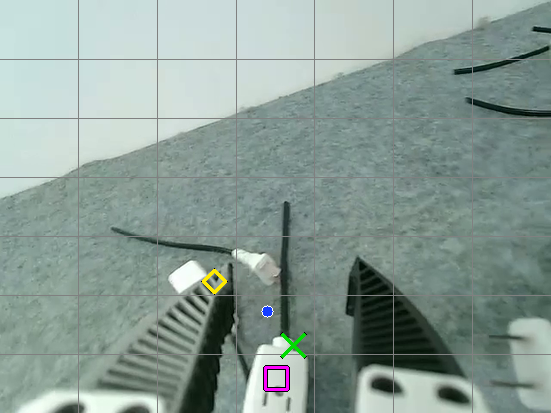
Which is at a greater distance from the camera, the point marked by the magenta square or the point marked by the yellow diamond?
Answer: Probably the point marked by the magenta square.
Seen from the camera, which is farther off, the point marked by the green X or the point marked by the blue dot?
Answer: Probably the point marked by the blue dot.
